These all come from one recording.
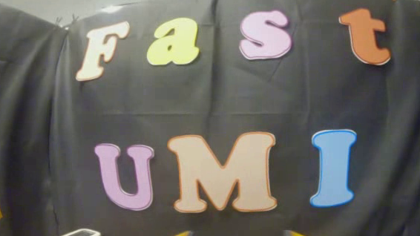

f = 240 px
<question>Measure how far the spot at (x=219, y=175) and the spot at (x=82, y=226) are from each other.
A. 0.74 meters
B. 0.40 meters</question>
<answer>A.</answer>
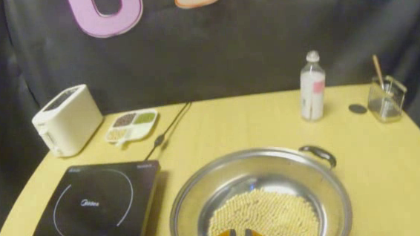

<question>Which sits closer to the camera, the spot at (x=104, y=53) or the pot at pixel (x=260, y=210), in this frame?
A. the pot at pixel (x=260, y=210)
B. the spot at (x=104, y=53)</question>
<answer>A.</answer>
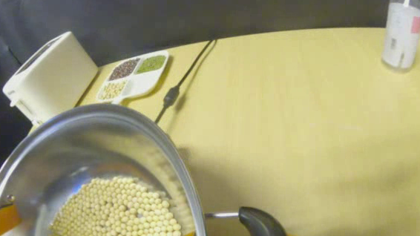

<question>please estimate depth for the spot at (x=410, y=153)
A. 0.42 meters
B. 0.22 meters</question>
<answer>B.</answer>
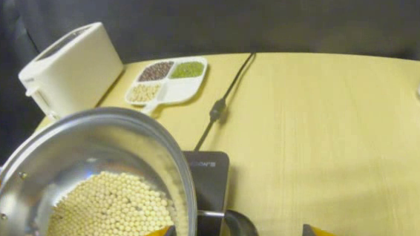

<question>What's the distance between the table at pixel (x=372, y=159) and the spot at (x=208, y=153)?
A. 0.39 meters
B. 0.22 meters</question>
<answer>B.</answer>
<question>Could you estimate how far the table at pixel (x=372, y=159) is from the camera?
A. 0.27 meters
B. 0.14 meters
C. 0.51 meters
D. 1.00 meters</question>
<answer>A.</answer>
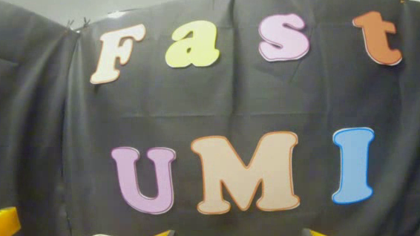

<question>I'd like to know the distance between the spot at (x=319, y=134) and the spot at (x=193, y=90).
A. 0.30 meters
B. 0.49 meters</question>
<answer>B.</answer>
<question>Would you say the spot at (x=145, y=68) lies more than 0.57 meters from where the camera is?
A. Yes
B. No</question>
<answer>A.</answer>
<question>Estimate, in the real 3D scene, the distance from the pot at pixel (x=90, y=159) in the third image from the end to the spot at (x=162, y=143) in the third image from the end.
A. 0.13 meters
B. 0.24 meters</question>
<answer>A.</answer>
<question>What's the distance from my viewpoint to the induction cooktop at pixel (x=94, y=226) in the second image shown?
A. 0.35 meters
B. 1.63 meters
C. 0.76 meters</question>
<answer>A.</answer>
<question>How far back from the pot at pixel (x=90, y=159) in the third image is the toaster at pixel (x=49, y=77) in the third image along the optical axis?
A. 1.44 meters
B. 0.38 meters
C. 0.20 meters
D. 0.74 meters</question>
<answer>C.</answer>
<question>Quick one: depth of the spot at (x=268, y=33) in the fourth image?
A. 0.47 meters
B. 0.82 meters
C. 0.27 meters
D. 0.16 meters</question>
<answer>A.</answer>
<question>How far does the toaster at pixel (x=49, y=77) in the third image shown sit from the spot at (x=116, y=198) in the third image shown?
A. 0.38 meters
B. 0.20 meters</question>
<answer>A.</answer>
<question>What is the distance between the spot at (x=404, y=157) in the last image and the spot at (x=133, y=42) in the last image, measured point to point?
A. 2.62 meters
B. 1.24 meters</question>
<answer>B.</answer>
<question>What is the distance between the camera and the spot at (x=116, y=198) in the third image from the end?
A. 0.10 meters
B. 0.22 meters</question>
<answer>B.</answer>
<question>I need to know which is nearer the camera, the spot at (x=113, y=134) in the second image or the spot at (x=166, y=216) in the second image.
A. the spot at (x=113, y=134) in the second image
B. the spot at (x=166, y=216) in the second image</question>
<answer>B.</answer>
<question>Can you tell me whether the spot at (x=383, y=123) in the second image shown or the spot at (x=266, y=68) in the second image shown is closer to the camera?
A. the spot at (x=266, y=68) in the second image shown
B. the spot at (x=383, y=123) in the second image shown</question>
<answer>B.</answer>
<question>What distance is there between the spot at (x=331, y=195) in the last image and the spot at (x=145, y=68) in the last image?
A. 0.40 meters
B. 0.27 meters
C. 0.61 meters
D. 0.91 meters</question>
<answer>D.</answer>
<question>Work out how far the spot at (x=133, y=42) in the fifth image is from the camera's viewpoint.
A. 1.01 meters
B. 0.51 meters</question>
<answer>A.</answer>
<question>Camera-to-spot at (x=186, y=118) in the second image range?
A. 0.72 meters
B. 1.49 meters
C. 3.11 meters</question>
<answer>A.</answer>
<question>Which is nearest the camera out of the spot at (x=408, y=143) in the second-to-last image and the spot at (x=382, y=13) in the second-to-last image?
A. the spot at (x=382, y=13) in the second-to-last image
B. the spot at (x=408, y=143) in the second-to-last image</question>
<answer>B.</answer>
